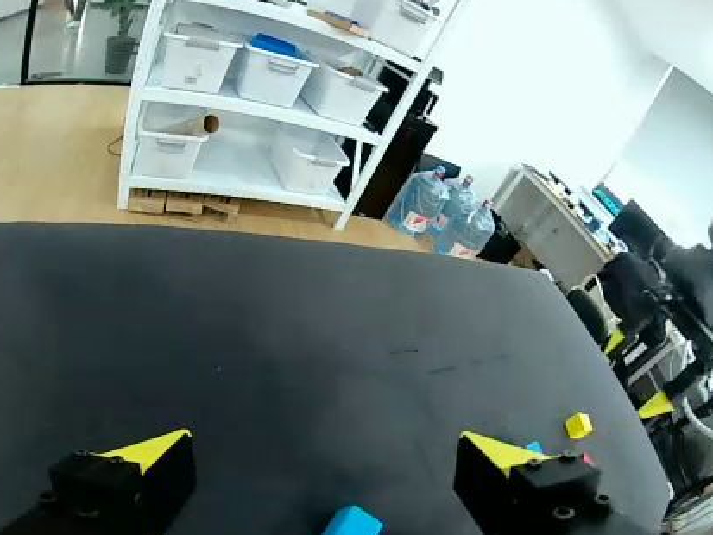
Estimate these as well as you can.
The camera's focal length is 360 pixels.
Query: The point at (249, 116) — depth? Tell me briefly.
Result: From the viewpoint of this photo, the point at (249, 116) is 172.2 cm away.
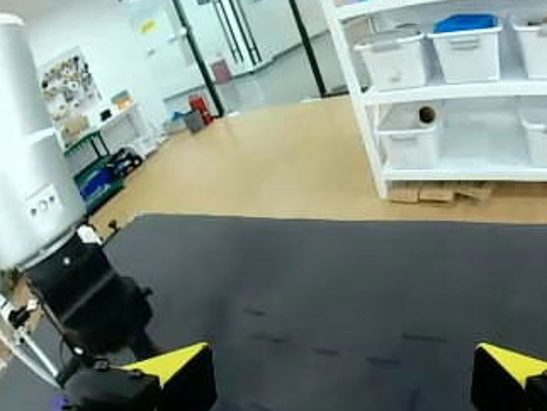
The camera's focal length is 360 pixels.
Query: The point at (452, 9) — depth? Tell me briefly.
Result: From the viewpoint of this photo, the point at (452, 9) is 140.4 cm away.
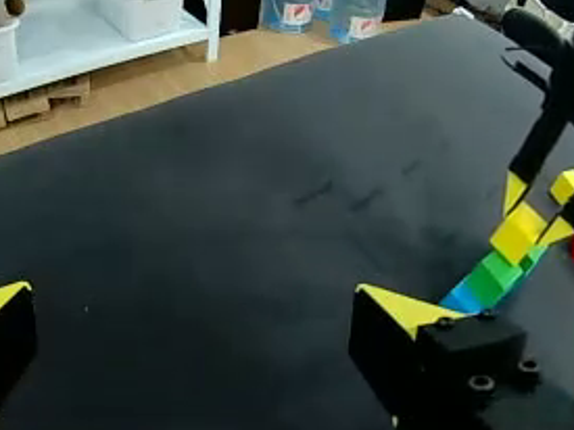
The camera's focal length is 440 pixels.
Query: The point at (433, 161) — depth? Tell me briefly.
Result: From the viewpoint of this photo, the point at (433, 161) is 46.9 cm away.
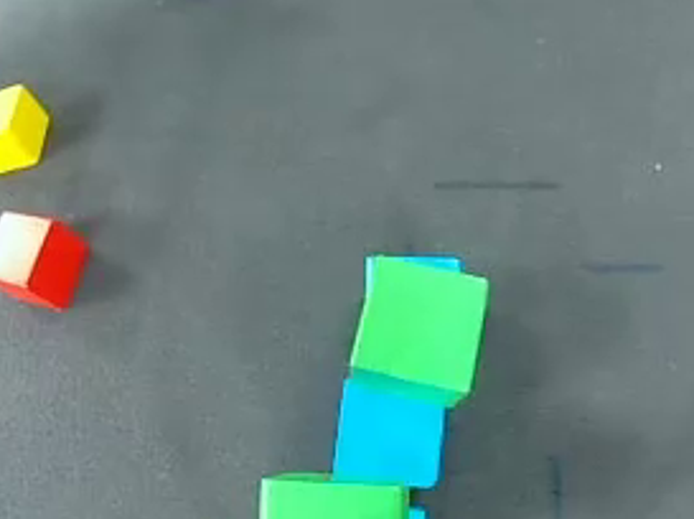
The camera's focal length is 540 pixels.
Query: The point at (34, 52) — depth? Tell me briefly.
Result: From the viewpoint of this photo, the point at (34, 52) is 27.2 cm away.
